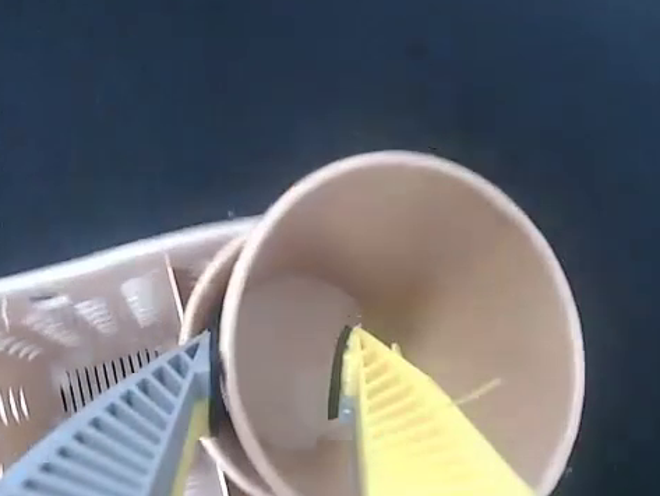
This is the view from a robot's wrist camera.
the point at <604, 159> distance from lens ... 366 mm
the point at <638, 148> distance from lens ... 371 mm
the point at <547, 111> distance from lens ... 364 mm
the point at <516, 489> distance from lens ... 87 mm
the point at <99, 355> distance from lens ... 274 mm
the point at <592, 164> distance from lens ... 364 mm
